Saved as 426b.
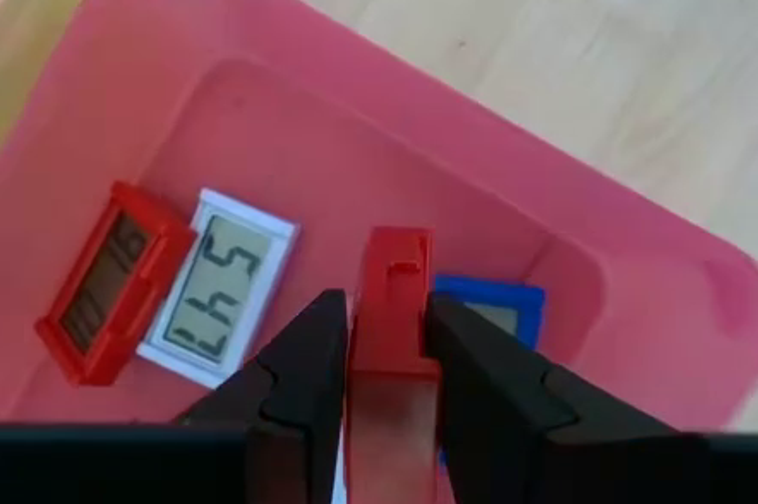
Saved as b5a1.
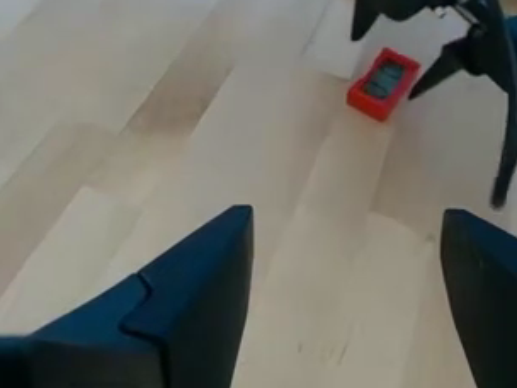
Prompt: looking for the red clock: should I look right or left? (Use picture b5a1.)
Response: Right.

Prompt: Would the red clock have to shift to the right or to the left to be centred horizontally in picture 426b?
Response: Right.

